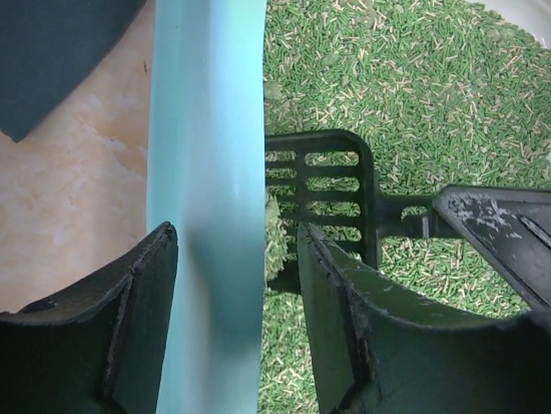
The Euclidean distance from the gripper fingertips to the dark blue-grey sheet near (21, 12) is 20.1 centimeters.
